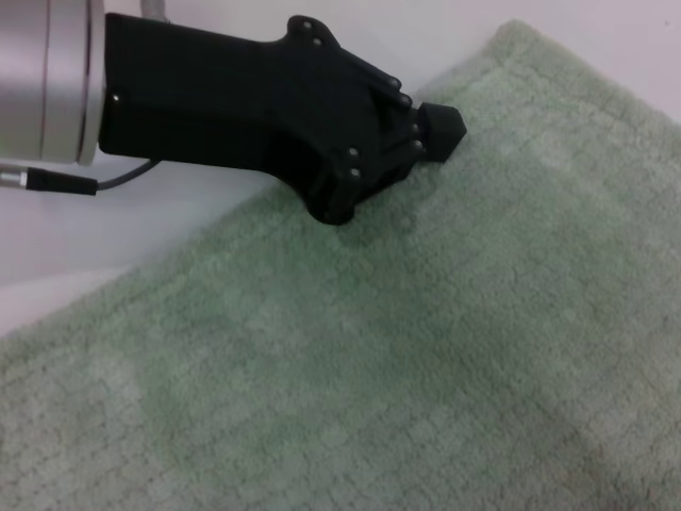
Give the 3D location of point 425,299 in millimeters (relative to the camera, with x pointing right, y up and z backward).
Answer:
(30, -16, -247)

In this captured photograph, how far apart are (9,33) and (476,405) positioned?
0.605ft

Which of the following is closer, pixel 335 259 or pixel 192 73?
pixel 192 73

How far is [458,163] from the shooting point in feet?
0.910

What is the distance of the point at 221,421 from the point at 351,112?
11.9 centimetres

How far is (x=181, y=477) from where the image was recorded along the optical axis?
0.710 feet

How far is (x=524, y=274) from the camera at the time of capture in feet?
0.822

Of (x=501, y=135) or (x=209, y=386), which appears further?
(x=501, y=135)

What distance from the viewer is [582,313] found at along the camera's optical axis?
0.792 feet

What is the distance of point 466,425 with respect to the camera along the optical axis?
0.222 metres

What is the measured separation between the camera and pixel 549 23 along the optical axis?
31.8 cm

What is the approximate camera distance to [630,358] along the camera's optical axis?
0.761 feet

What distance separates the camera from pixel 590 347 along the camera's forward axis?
23.4 cm

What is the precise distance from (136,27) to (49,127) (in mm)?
42

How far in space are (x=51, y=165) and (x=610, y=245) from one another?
224 mm

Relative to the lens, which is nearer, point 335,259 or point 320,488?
point 320,488

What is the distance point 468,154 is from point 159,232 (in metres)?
0.135

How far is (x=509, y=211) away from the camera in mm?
265

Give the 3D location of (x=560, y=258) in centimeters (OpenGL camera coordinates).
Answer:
(8.3, 0.0, -25.3)

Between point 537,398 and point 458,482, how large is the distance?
0.041m

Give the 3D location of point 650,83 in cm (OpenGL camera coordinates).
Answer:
(13.7, 7.9, -29.5)
